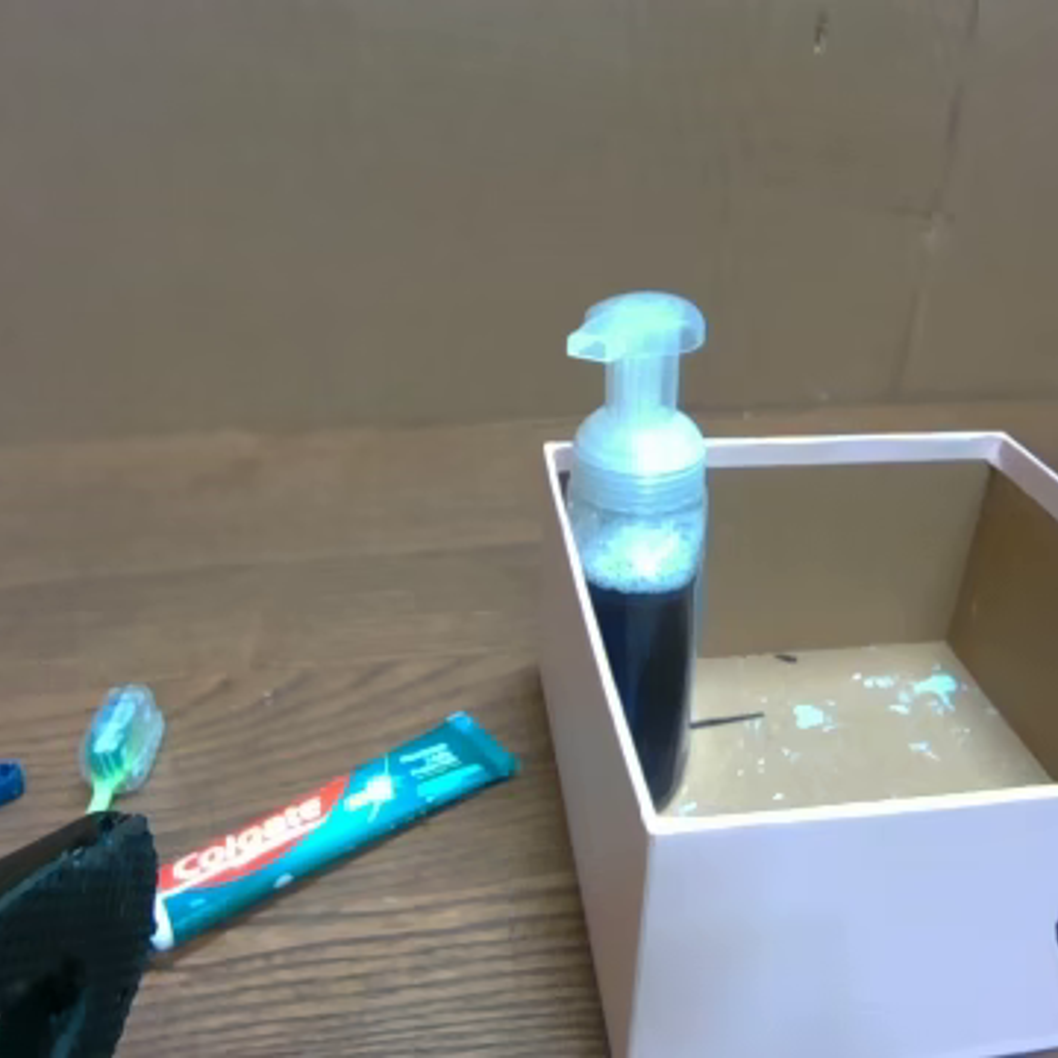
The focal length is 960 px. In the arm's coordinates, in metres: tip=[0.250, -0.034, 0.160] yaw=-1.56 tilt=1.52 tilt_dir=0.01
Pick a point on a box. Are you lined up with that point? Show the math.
Box: at (821, 915)
Going straight down, the gripper lands: below the image
Offset right in the image ≈ 0.056 m
Offset up in the image ≈ 0.076 m
Image right, in the arm's axes = (cos(yaw), sin(yaw)) = (cos(-1.56), sin(-1.56)) = (0.011, -1.000)
Image up, in the arm's axes = (-sin(yaw), cos(yaw)) = (1.000, 0.011)
Move = offset right × image right + offset up × image up = 0.056 × (0.011, -1.000) + 0.076 × (1.000, 0.011) = (0.077, -0.055) m
New position = tip + move = (0.250, -0.034) + (0.077, -0.055) = (0.327, -0.089) m
Distance to move = √(0.077² + (-0.055)²) = 0.095 m
Lined up (within 0.02 m)? 0.095 ≥ 0.02, so no
